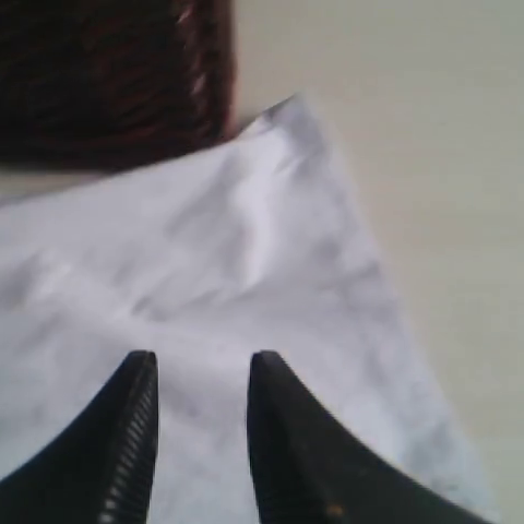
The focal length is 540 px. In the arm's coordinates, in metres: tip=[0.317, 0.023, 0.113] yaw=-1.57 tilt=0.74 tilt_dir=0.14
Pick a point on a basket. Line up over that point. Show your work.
Basket: pixel (95, 82)
Spot straight below the gripper: (229, 422)
Gap right in the image ≈ -0.055 m
Gap up in the image ≈ 0.140 m
Image right, in the arm's axes = (cos(yaw), sin(yaw)) = (cos(-1.57), sin(-1.57)) = (0.001, -1.000)
Image up, in the arm's axes = (-sin(yaw), cos(yaw)) = (1.000, 0.001)
Move = gap right · image right + gap up · image up = -0.055 · (0.001, -1.000) + 0.140 · (1.000, 0.001) = (0.140, 0.055) m
Goal = tip + move = (0.317, 0.023) + (0.140, 0.055) = (0.457, 0.078) m
Distance to move = √(0.140² + 0.055²) = 0.150 m
Lined up before moving (within 0.02 m)? 0.150 ≥ 0.02, so no
